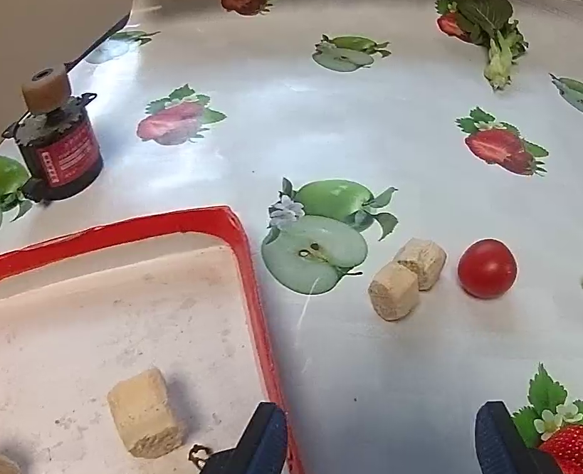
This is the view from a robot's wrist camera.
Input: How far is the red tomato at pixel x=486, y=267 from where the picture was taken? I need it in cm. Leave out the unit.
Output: 22
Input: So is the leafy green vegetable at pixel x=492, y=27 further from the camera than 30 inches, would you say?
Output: Nope
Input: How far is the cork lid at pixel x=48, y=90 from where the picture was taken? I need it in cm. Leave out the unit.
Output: 25
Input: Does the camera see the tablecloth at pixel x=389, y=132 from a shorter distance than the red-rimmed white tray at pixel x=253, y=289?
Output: Nope
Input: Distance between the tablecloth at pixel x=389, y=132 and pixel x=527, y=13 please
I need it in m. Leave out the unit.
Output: 0.35
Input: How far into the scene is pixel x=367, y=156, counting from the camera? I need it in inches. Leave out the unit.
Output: 12
